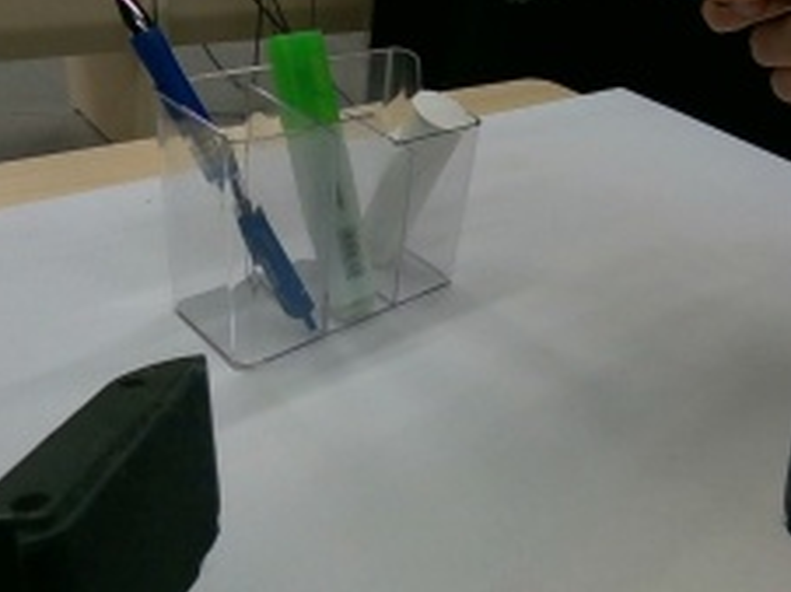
| camera depth of the blue pen | 27 centimeters |
| approx. length of the green highlighter | 12 centimeters |
| distance from camera to the green highlighter | 31 centimeters |
| distance from camera to the organizer | 29 centimeters |
